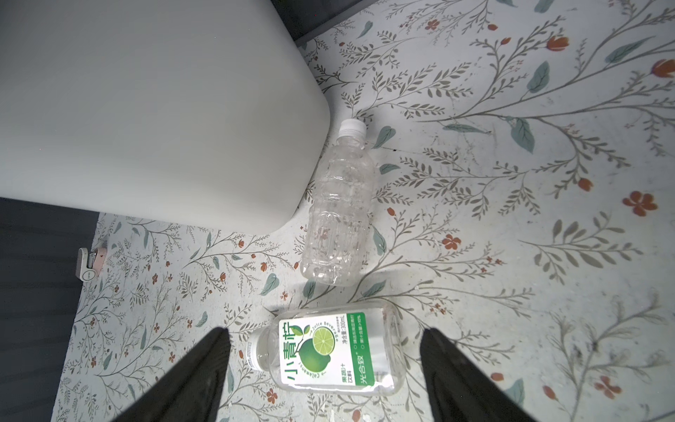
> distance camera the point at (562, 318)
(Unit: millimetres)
178 mm.
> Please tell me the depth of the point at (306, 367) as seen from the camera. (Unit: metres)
0.218 m.
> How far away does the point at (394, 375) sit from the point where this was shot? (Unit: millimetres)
185 mm.
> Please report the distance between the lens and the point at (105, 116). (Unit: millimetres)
124 mm.
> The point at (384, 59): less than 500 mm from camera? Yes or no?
Yes.
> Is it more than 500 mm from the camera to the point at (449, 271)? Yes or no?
No.
